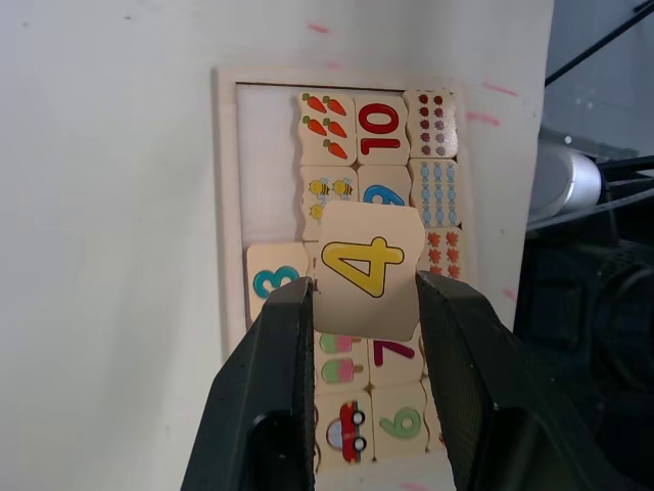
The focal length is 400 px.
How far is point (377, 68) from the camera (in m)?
0.20
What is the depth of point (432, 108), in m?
0.21
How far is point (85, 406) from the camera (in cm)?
16.9
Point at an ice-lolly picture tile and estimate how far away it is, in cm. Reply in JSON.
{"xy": [325, 128], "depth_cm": 19.4}
